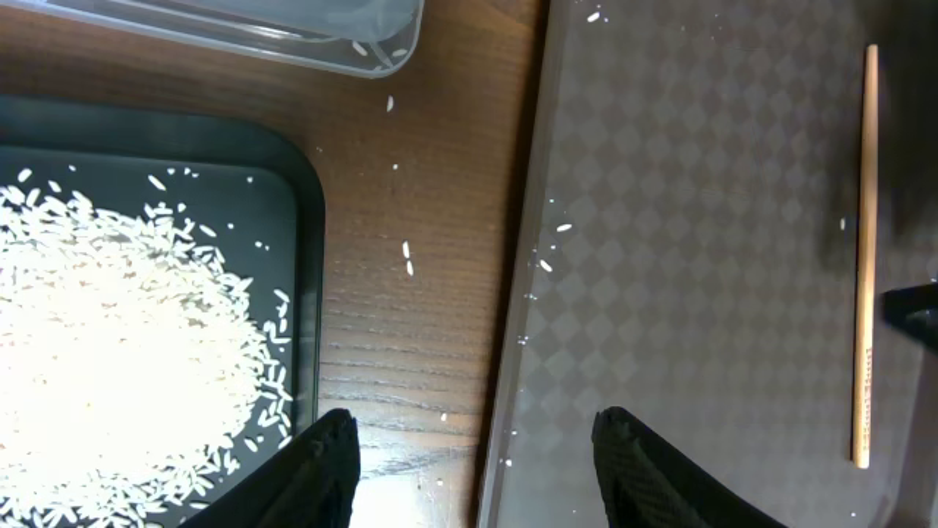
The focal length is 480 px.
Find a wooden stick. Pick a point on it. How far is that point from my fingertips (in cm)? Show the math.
Where the fingertips would meet: pixel (467, 433), depth ≈ 9.5 cm
Wooden stick: pixel (871, 85), depth ≈ 26.1 cm
Forward = object depth - fingertip depth = 26.1 - 9.5 = 16.6 cm
Right of the fingertips ≈ 22.3 cm
Down from the fingertips ≈ -13.3 cm
Straight-line distance = √(forward² + right² + down²) = √(16.6² + 22.3² + (-13.3)²) = 30.8 cm
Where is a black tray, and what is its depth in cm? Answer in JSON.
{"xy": [93, 147], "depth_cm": 16.0}
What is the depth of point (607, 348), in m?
0.227
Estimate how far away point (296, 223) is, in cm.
18.1
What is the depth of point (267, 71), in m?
0.177
